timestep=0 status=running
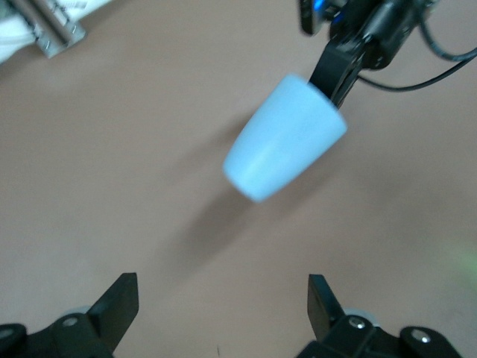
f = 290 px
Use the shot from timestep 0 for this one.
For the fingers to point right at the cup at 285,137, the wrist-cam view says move up.
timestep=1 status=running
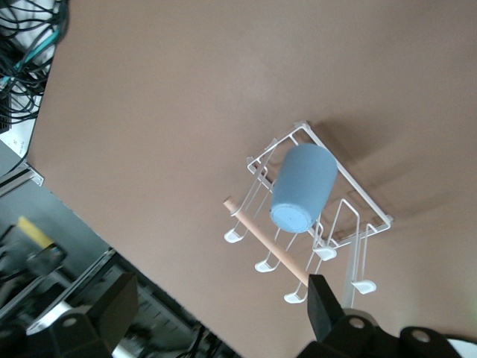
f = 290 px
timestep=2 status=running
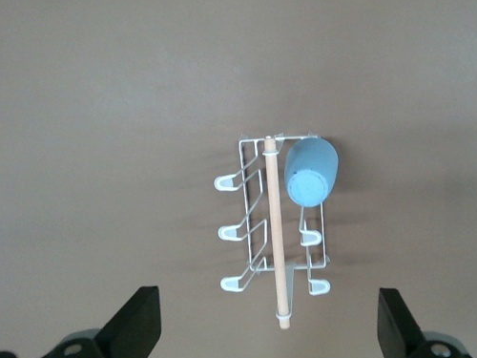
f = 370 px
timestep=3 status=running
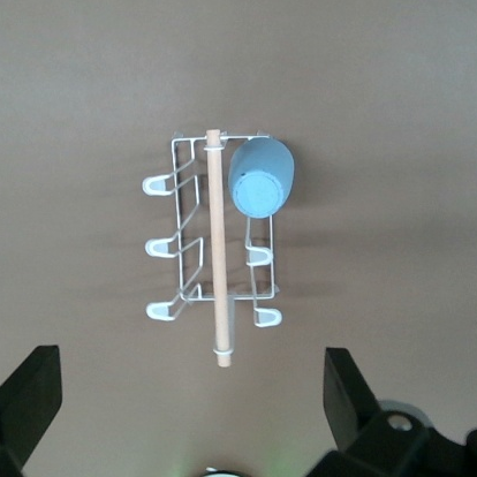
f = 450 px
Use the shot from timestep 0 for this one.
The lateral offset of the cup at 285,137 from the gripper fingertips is 0.053 m to the right.
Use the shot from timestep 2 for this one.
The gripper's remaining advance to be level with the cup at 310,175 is 0.302 m.
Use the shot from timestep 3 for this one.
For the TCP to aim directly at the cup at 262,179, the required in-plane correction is 0.052 m to the right and 0.063 m up.
